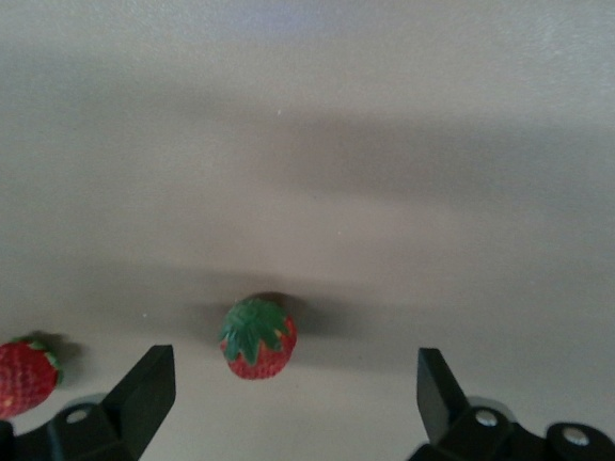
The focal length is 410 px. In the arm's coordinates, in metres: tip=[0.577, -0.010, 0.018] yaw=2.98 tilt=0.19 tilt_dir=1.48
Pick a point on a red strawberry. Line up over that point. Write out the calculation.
Red strawberry: at (21, 372)
Going straight down, the gripper lands at: (301, 339)
Error right in the image ≈ -0.115 m
Error up in the image ≈ -0.010 m
Image right, in the arm's axes = (cos(yaw), sin(yaw)) = (cos(2.98), sin(2.98)) = (-0.987, 0.161)
Image up, in the arm's axes = (-sin(yaw), cos(yaw)) = (-0.161, -0.987)
Move = error right * image right + error up * image up = -0.115 * (-0.987, 0.161) + (-0.010) * (-0.161, -0.987) = (0.115, -0.009) m
Target = tip + move = (0.577, -0.010) + (0.115, -0.009) = (0.692, -0.019) m
Length of the move = sqrt(0.115^2 + (-0.009)^2) = 0.115 m
Lined up to begin with (within 0.02 m)? 0.115 >= 0.02, so no
